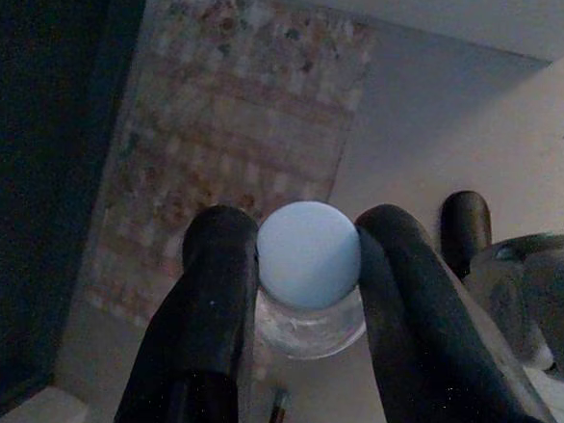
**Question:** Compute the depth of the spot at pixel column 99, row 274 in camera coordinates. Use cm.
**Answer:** 79.1 cm.

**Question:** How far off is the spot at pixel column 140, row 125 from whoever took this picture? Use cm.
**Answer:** 74.4 cm.

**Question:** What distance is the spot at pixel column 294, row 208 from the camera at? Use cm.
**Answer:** 9.7 cm.

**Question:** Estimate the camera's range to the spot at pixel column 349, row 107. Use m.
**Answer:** 0.656 m.

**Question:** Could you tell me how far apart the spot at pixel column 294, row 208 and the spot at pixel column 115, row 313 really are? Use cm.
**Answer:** 79.8 cm.

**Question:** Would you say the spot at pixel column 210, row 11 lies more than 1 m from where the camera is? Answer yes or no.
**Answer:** No.

